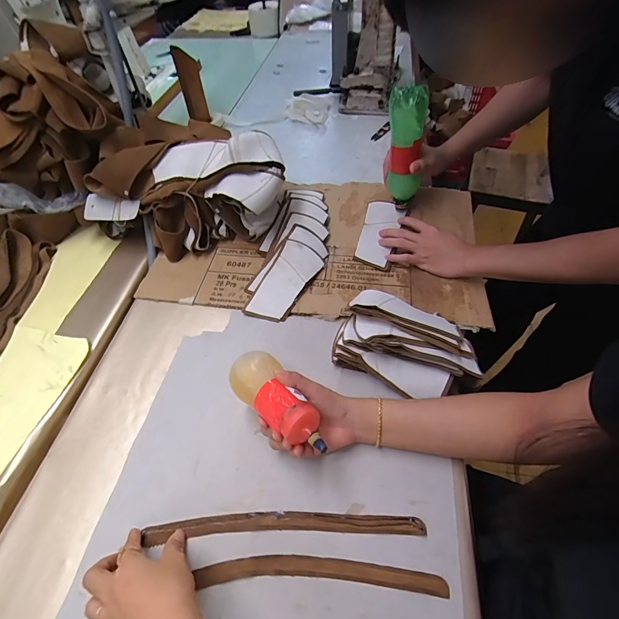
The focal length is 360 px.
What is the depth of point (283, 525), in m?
0.407
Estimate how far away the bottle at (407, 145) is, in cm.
64.5
